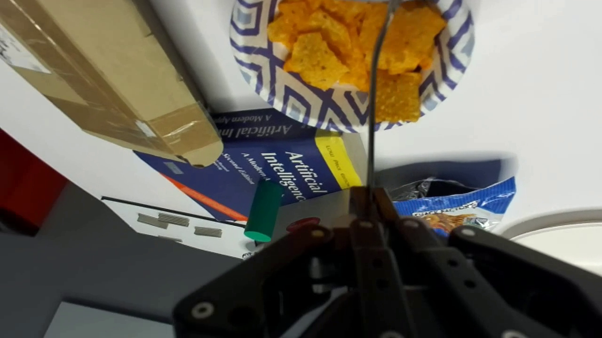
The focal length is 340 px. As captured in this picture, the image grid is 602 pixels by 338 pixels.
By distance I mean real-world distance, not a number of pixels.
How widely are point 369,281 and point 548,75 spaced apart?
0.24 metres

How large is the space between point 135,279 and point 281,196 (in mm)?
1457

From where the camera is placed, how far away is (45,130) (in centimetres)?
46.7

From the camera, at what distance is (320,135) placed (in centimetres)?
29.2

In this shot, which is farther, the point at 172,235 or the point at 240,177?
the point at 172,235

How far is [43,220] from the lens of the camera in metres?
1.74

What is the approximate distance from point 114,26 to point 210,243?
65.6 cm

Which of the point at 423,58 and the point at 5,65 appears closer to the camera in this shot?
the point at 423,58

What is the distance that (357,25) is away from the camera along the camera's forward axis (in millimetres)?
223

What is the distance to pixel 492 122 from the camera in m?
0.30

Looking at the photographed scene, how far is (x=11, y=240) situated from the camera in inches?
66.41

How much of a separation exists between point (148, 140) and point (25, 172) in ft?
5.90

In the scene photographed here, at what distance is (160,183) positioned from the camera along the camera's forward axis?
1.804 feet

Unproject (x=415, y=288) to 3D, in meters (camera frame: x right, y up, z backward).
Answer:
(0.031, -0.033, -0.097)

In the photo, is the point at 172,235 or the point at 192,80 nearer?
the point at 192,80

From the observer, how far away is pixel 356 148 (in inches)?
13.14

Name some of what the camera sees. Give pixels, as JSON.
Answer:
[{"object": "spoon", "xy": [372, 112]}]

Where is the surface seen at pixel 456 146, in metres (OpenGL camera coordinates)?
(0.147, 0.024, -0.333)
